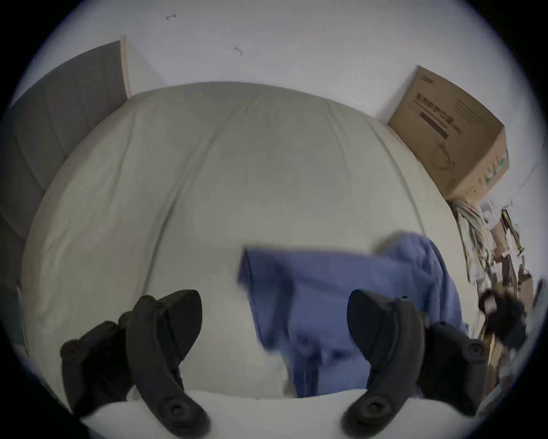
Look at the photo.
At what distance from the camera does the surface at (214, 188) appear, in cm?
It's 21.7 cm away.

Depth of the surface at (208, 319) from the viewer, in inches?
Its depth is about 5.3 in.

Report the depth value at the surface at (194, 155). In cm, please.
The surface at (194, 155) sits about 24.5 cm away.

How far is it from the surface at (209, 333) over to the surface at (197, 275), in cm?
6.2 cm or so.

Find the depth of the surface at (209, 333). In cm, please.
It's about 12.7 cm away.

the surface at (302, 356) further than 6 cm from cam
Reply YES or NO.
YES

